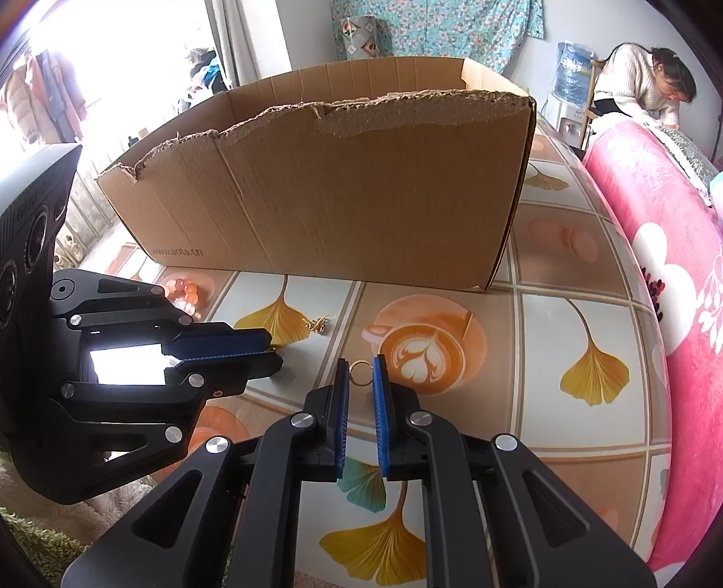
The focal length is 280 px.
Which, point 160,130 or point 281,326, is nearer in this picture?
point 281,326

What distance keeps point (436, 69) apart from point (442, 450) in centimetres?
31.2

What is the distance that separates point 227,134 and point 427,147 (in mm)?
87

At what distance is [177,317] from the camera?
0.119 metres

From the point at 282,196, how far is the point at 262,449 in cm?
11.2

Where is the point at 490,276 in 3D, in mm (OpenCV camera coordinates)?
(74, -13, 141)

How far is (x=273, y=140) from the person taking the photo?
10.1 centimetres

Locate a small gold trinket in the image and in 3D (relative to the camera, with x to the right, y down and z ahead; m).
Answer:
(320, 324), at (-0.022, 0.014, 0.157)

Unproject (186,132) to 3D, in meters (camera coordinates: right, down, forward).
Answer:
(-0.188, -0.183, 0.221)

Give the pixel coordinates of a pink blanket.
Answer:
(669, 253)

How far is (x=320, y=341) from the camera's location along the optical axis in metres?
0.151

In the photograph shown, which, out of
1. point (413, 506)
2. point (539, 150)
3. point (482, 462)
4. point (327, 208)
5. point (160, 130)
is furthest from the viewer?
point (539, 150)

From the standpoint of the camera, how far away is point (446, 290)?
0.159 meters

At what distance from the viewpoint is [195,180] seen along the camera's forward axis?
12.6 cm

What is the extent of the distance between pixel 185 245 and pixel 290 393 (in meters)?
0.141

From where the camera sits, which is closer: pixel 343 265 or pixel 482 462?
pixel 482 462

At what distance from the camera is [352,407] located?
0.415 feet

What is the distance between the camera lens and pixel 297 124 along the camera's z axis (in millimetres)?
93

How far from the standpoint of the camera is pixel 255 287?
0.183 metres

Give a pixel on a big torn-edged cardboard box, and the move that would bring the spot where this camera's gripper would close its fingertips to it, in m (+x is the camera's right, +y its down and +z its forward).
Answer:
(339, 204), offset (-0.010, -0.081, -0.004)
